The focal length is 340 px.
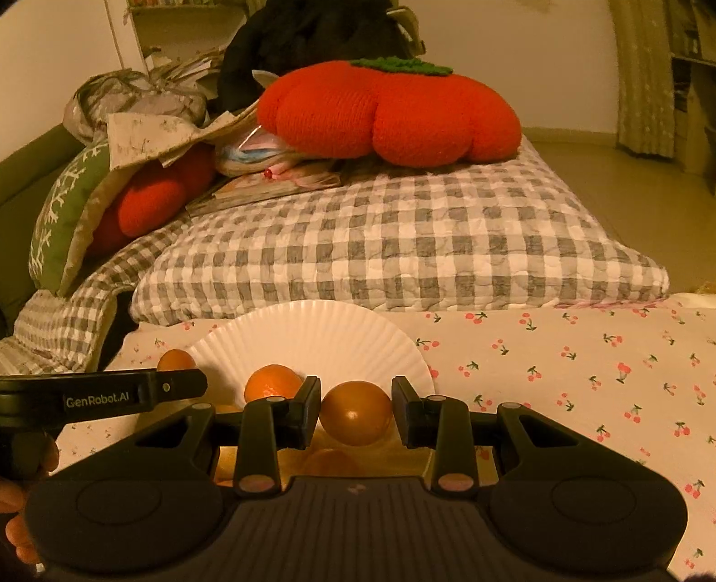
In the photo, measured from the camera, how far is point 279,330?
25.8 centimetres

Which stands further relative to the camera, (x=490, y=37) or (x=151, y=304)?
(x=490, y=37)

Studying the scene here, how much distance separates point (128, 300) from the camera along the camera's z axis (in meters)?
0.392

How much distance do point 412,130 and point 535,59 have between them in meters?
1.924

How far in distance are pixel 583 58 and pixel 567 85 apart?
0.227m

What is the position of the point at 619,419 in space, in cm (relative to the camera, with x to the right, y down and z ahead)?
(17.4, 8.2, 16.1)

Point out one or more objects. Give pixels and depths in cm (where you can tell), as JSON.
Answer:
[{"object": "big orange persimmon cushion", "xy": [385, 111], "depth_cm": 32.2}, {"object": "tangerine", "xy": [271, 383], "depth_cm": 20.1}, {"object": "green snowflake pillow", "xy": [63, 215]}, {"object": "cherry-print cloth", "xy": [585, 361], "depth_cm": 20.2}]

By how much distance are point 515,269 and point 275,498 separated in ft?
0.833

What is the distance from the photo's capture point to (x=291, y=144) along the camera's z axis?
1.236 feet

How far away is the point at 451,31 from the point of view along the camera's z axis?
4.931ft

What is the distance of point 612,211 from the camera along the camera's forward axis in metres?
1.049

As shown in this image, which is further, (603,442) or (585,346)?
(585,346)

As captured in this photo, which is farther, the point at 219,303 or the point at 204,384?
the point at 219,303

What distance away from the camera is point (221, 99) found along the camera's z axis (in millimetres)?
856

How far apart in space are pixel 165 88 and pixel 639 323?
1209 millimetres

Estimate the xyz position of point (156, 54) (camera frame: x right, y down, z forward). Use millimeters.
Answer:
(-873, -1050, 1007)

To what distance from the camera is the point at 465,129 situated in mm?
325

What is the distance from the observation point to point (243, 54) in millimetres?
858
